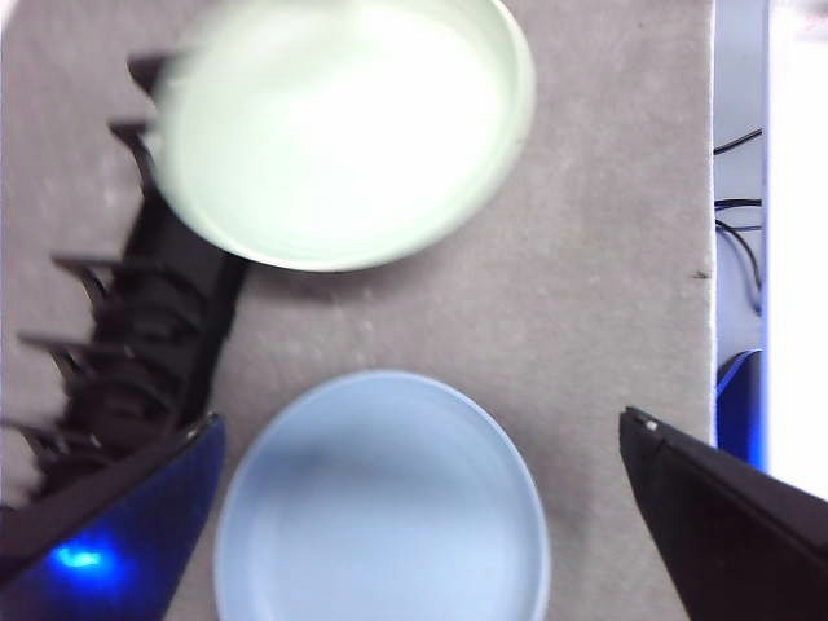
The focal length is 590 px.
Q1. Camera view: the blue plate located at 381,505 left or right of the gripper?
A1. Left

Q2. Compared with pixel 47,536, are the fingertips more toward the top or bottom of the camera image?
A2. Top

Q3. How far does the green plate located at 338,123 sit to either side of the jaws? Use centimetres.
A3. Left by 5.5cm

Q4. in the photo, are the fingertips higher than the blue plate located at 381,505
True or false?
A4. True

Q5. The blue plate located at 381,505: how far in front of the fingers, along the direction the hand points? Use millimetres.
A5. 183mm

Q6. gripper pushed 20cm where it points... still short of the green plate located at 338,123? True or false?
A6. True

